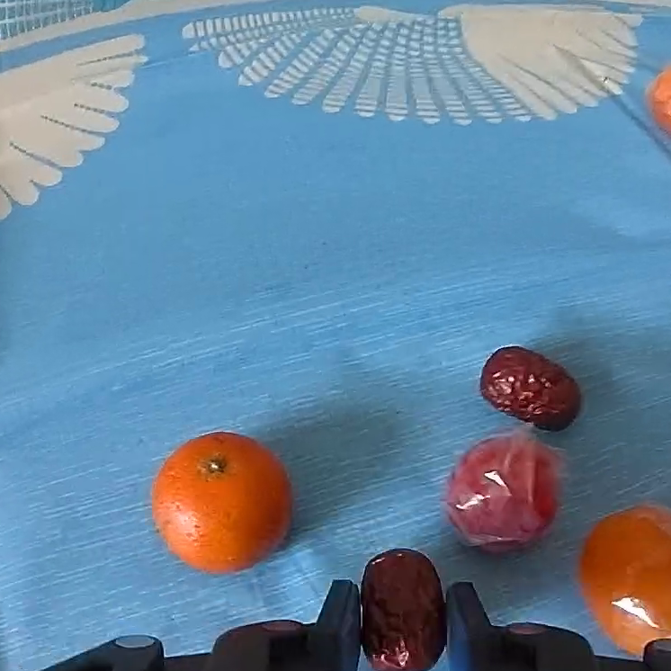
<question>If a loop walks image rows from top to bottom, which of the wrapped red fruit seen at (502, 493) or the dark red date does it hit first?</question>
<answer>The wrapped red fruit.</answer>
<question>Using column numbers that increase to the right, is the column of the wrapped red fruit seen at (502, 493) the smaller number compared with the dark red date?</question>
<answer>No.</answer>
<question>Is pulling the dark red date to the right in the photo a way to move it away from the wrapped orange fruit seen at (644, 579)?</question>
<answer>No.</answer>
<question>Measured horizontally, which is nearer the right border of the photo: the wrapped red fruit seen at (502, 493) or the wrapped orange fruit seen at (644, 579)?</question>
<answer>The wrapped orange fruit.</answer>
